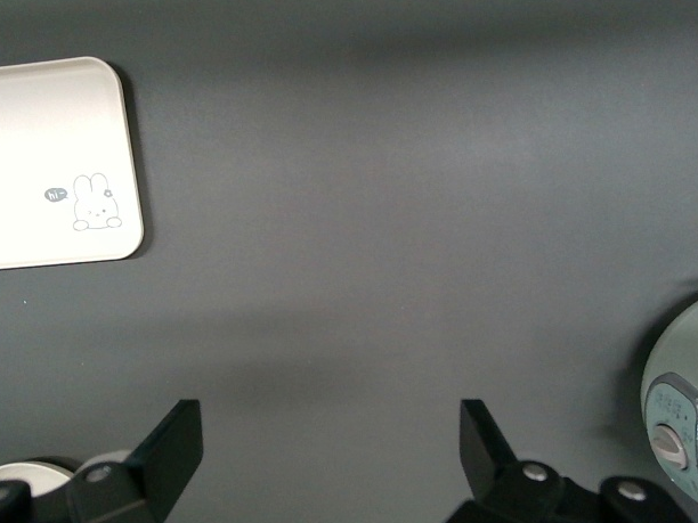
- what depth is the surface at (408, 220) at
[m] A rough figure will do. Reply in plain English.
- The surface at (408, 220) sits about 0.48 m away.
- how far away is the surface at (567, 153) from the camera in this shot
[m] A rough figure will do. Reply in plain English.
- Maybe 0.46 m.
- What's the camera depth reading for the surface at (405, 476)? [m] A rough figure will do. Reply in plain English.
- About 0.53 m.
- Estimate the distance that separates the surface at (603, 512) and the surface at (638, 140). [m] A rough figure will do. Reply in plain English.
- Roughly 0.47 m.
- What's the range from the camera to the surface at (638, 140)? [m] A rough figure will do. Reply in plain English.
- Close to 0.45 m.
